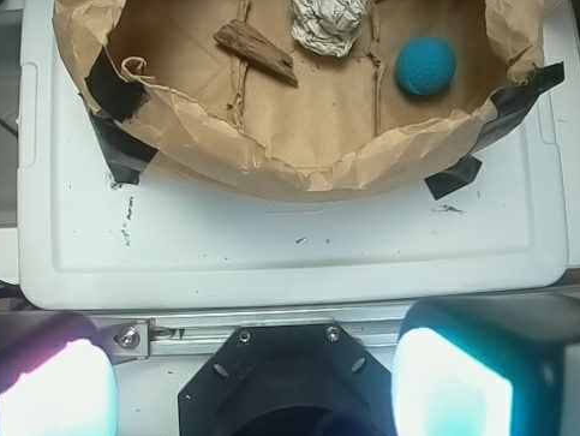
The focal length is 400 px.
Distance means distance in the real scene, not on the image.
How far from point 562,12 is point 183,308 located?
390 mm

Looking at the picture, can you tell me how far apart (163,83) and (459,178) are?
226 mm

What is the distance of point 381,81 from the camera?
29.9cm

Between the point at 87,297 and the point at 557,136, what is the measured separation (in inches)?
15.07

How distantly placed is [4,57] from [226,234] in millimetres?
282

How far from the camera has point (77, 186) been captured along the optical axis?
27.7cm

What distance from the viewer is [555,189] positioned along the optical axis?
318 mm

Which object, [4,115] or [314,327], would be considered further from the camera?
[4,115]

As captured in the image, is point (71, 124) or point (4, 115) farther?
point (4, 115)

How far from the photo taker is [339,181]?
18.4 cm

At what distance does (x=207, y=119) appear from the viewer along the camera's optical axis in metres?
0.164

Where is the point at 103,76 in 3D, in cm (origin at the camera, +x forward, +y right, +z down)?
(15.7, -7.9, -6.0)

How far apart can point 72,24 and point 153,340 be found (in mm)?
212

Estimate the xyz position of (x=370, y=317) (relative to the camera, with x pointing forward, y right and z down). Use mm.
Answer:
(299, 58, 72)

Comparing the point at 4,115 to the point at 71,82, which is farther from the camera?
the point at 4,115

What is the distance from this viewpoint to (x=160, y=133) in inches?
6.67

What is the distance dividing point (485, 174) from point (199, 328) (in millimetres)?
242

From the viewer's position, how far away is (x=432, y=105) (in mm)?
299

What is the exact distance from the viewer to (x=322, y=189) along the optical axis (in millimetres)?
184

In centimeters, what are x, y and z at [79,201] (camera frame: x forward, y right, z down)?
(27.7, -15.6, -1.2)

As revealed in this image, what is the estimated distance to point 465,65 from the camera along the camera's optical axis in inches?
11.29
